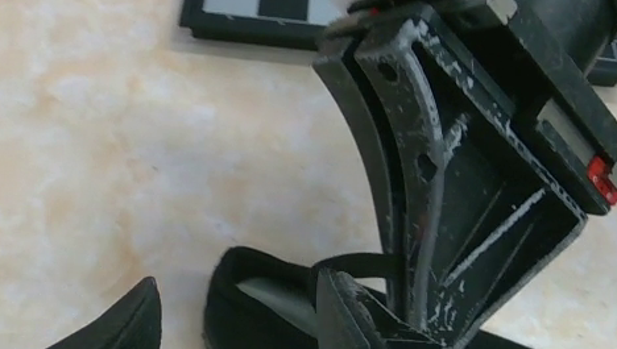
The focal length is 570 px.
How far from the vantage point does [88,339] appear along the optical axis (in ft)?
0.311

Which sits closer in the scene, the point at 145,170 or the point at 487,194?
the point at 487,194

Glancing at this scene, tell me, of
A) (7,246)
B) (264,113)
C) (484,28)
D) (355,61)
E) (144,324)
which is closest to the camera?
(144,324)

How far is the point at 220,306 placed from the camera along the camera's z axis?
0.830 ft

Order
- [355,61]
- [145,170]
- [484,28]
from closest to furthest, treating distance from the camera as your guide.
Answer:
[484,28] < [355,61] < [145,170]

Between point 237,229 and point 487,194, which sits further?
point 237,229

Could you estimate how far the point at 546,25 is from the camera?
19.1cm

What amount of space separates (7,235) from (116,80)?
12.6 cm

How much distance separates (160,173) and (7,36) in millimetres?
158

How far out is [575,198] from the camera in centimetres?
20.3

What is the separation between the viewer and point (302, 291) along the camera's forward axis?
0.822 feet

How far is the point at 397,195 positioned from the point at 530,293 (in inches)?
6.96

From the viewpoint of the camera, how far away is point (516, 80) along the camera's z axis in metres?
0.188

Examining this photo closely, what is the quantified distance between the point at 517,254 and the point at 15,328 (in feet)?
0.808

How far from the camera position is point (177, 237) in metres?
0.324

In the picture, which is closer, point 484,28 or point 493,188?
point 484,28

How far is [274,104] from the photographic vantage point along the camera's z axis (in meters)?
0.385

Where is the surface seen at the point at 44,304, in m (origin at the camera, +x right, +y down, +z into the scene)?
(-0.144, 0.071, 0.291)

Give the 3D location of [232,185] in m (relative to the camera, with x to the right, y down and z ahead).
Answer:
(-0.047, 0.007, 0.348)

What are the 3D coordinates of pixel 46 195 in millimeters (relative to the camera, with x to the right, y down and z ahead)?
(-156, 12, 324)

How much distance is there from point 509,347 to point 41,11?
0.371m

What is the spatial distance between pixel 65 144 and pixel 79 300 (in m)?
0.105

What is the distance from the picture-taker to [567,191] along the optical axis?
203 mm
